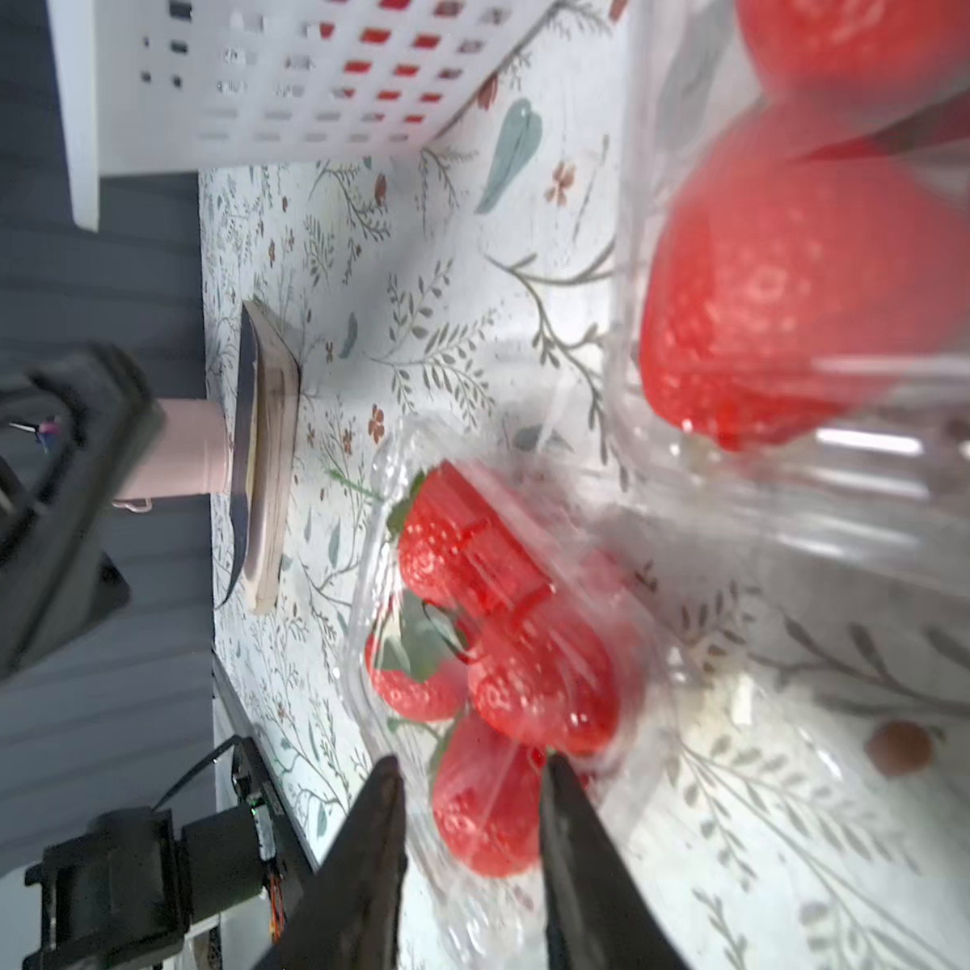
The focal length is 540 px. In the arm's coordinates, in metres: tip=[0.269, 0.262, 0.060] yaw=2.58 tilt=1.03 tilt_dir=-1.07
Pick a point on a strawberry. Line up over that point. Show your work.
Strawberry: pixel (788, 284)
Spot straight below the gripper: (663, 712)
Gap right in the picture ≈ 0.042 m
Gap up in the picture ≈ 0.074 m
Picture right, in the arm's axes = (cos(yaw), sin(yaw)) = (cos(2.58), sin(2.58)) = (-0.846, 0.533)
Picture up, in the arm's axes = (-sin(yaw), cos(yaw)) = (-0.533, -0.846)
Move = gap right × picture right + gap up × picture up = 0.042 × (-0.846, 0.533) + 0.074 × (-0.533, -0.846) = (-0.075, -0.040) m
New position = tip + move = (0.269, 0.262) + (-0.075, -0.040) = (0.194, 0.222) m
Length of the move = √((-0.075)² + (-0.040)²) = 0.085 m
Lined up to begin with (within 0.02 m)? 0.085 ≥ 0.02, so no
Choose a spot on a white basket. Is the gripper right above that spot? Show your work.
White basket: pixel (196, 86)
Spot straight below the gripper: (663, 712)
Gap right in the picture ≈ -0.063 m
Gap up in the picture ≈ 0.132 m
Picture right, in the arm's axes = (cos(yaw), sin(yaw)) = (cos(2.58), sin(2.58)) = (-0.846, 0.533)
Picture up, in the arm's axes = (-sin(yaw), cos(yaw)) = (-0.533, -0.846)
Move = gap right × picture right + gap up × picture up = -0.063 × (-0.846, 0.533) + 0.132 × (-0.533, -0.846) = (-0.017, -0.145) m
New position = tip + move = (0.269, 0.262) + (-0.017, -0.145) = (0.252, 0.117) m
Length of the move = √((-0.017)² + (-0.145)²) = 0.146 m
Lined up (within 0.02 m)? 0.146 ≥ 0.02, so no
